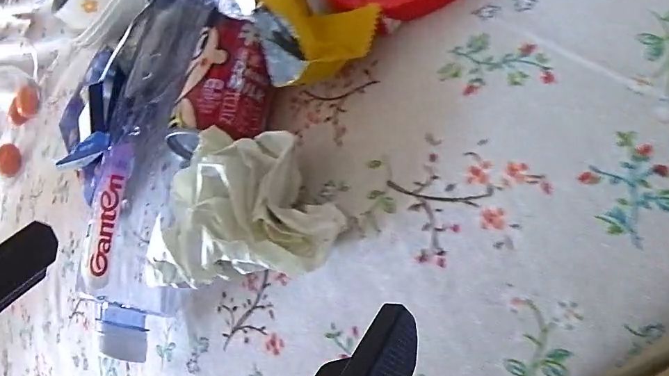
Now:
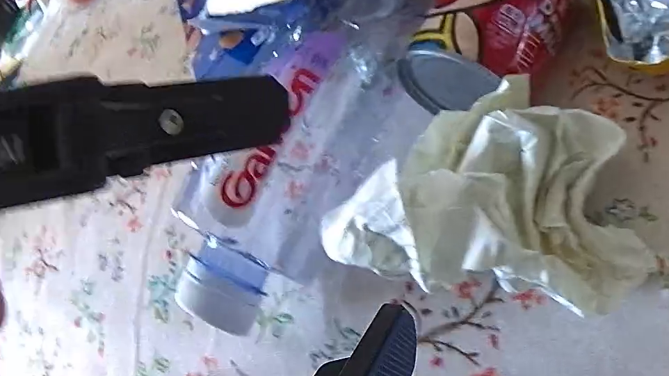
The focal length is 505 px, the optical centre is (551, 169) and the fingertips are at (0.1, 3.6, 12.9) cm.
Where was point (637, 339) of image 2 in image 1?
[349, 284]
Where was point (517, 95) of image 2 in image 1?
[213, 142]
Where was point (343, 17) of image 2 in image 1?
[128, 130]
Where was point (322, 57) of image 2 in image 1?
[123, 161]
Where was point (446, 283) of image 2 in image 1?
[205, 280]
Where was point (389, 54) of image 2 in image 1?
[163, 141]
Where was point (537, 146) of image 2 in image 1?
[227, 170]
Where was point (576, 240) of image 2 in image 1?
[278, 224]
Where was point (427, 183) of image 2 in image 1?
[178, 219]
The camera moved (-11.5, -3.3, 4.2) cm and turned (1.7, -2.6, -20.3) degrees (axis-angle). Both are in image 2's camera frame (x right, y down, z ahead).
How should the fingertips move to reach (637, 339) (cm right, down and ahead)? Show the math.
In image 1: (349, 284)
Lens distortion: too large to triangulate
Depth ≈ 15.5 cm
Right of the camera ≈ 2.8 cm
Down from the camera ≈ 5.5 cm
From the fingertips = (right, down, depth) - fingertips = (2.8, 5.5, 15.5) - (0.1, 3.6, 12.9) = (2.7, 1.9, 2.6) cm
Between the fingers? no
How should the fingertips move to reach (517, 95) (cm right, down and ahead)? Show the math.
In image 1: (213, 142)
Lens distortion: too large to triangulate
Depth ≈ 14.8 cm
Right of the camera = (x - centre x) · depth / focal length = (517 - 551) · 14.8 / 505 = -1.0 cm
Down from the camera = (y - centre y) · depth / focal length = (95 - 169) · 14.8 / 505 = -2.2 cm
From the fingertips = (right, down, depth) - fingertips = (-1.0, -2.2, 14.8) - (0.1, 3.6, 12.9) = (-1.1, -5.8, 1.9) cm
Between the fingers? no
